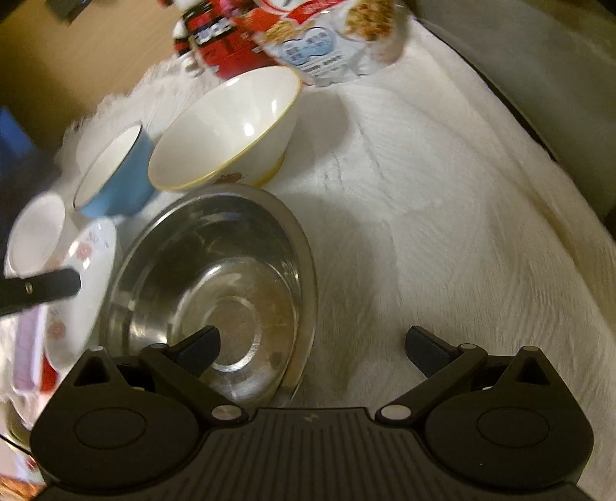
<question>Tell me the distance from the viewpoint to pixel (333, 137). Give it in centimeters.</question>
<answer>About 24.7 centimeters.</answer>
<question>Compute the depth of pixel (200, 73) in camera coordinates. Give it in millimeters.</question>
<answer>About 296 millimeters.</answer>
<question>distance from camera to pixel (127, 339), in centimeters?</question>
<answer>About 17.8 centimeters.</answer>
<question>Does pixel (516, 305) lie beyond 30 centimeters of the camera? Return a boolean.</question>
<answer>False</answer>
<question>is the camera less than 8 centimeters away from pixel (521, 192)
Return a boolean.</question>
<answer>False</answer>
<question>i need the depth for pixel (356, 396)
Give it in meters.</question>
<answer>About 0.145 meters.</answer>
